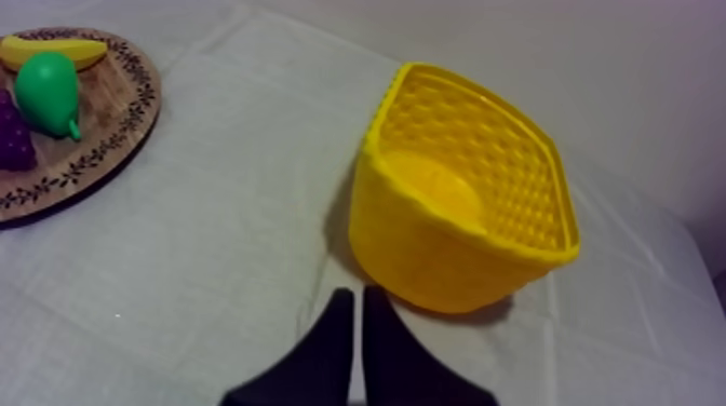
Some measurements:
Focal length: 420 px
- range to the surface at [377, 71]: 55.5 cm
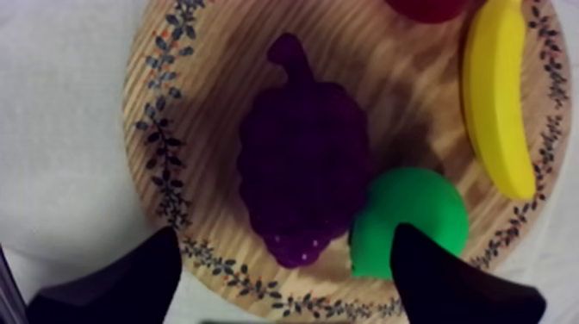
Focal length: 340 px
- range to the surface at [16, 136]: 16.7 cm
